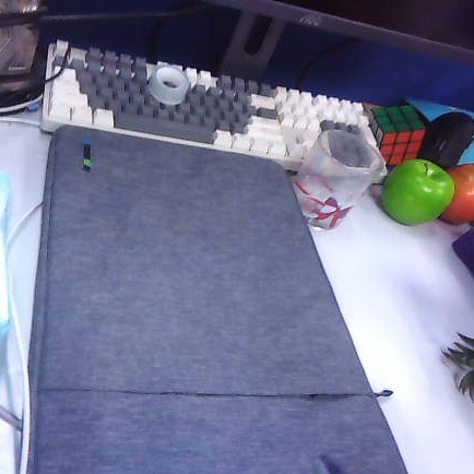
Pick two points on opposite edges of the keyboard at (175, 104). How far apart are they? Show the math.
Real size ≈ 43.2 cm
Edges: (46, 84), (373, 135)
Apparent size = √((373 - 46)² + (135 - 84)²) = 331 px
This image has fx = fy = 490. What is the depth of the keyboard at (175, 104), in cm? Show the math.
Depth = focal length · real size / apparent size = 490 · 43.2 / 331 = 64.0 cm
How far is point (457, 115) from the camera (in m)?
0.708
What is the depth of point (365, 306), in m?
0.514
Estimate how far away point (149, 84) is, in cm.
59.6
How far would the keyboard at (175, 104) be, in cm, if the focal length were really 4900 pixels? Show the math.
Depth = focal length · real size / apparent size = 4900 · 43.2 / 331 = 639.5 cm
